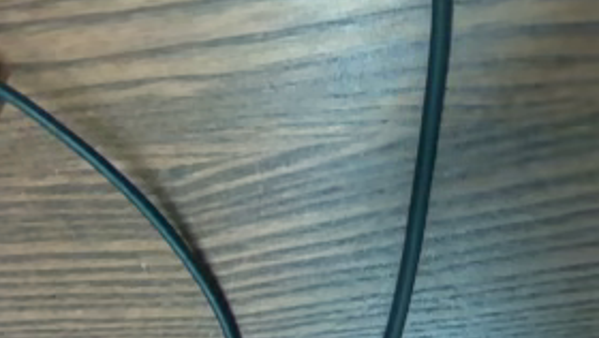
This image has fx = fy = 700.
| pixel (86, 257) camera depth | 0.192 m |
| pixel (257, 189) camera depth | 0.171 m |
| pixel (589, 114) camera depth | 0.145 m |
